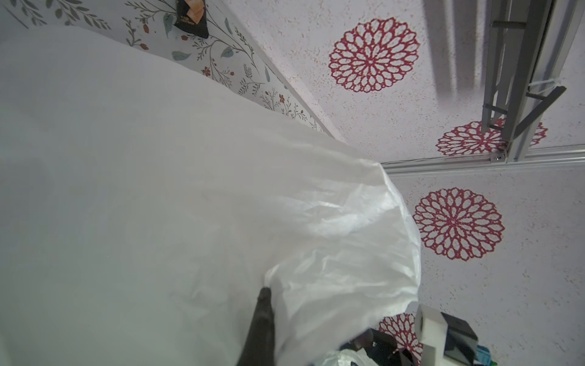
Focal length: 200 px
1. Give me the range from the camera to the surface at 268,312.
Roughly 7.4 cm from the viewpoint.
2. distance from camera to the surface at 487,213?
60.5 cm or so.
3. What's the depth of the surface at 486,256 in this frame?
The camera is 57.8 cm from the surface at 486,256.
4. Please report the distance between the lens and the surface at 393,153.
The surface at 393,153 sits about 74.1 cm away.
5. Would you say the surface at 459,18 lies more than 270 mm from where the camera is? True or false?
True.
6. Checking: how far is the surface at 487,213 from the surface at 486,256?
The distance is about 11.8 cm.
